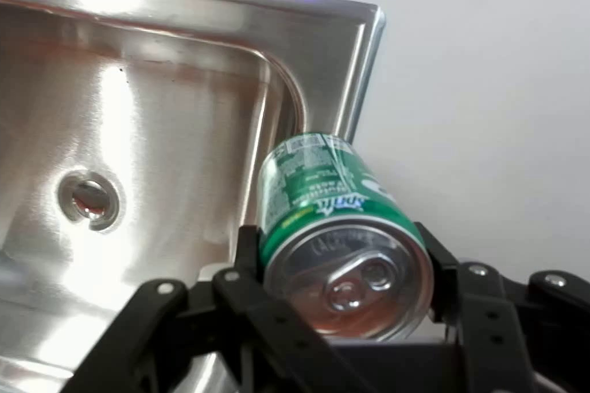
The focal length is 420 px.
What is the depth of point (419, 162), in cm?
27.5
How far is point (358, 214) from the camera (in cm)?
13.0
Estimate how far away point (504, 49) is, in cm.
24.4
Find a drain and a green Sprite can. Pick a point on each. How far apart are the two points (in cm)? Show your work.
Drain: pixel (86, 194), depth ≈ 42.3 cm
Green Sprite can: pixel (344, 259), depth ≈ 13.4 cm
Offset in the image plane ≈ 19.8 cm
Depth offset = 42.3 − 13.4 = 28.9 cm
Total distance = √(offset in the image plane² + depth offset²) = √(19.8² + 28.9²) = 35.0 cm
